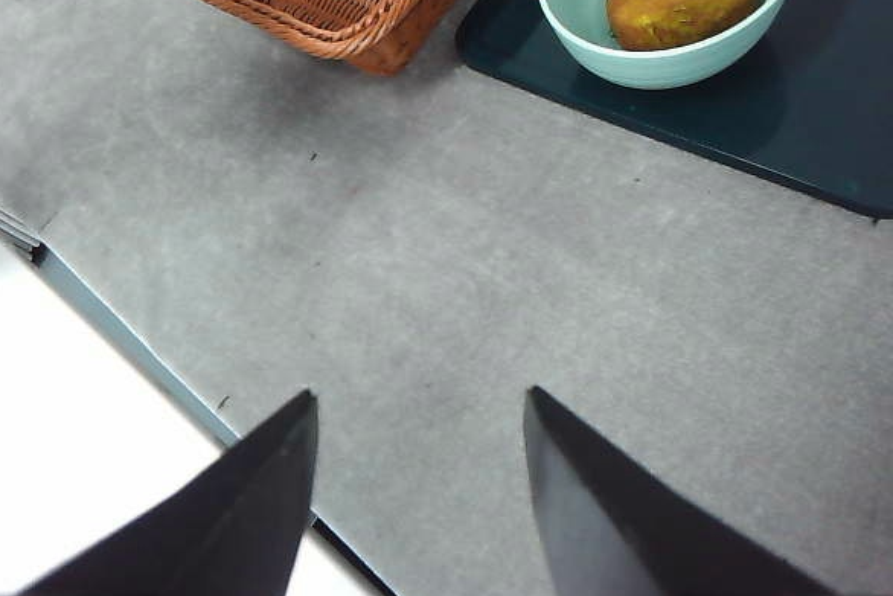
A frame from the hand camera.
My fingers need to get to the dark tray located at <796, 115>. Left or right, up or down, forward or back, by how much each?
Go 18.0 cm right, 1.1 cm up and 22.5 cm forward.
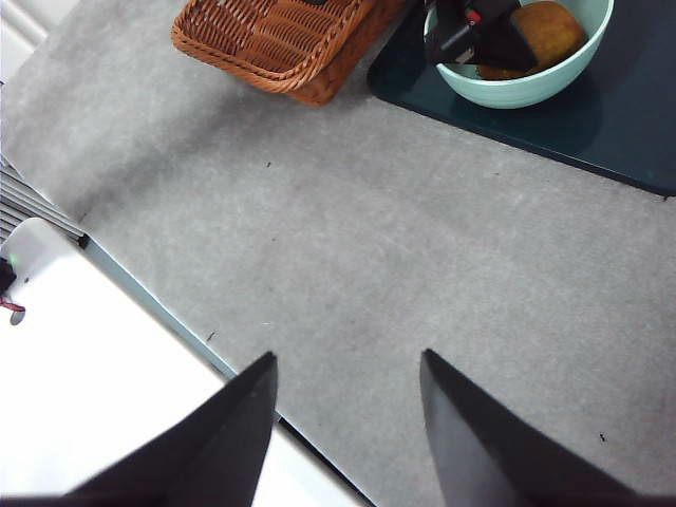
My fingers need to get to the bowl located at <522, 92>. Left or right, up or down, forward or back, by how much each?
Go 11.2 cm right, 5.7 cm up and 21.7 cm forward.
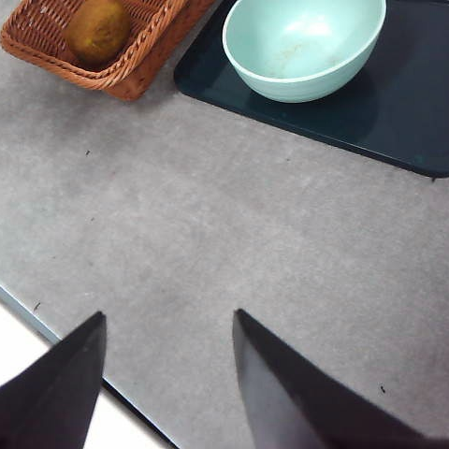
My fingers need to get to the wicker basket located at <32, 37>. Left or right, up or down, forward or back, by how much each?
Go 15.0 cm left, 9.4 cm up and 41.0 cm forward.
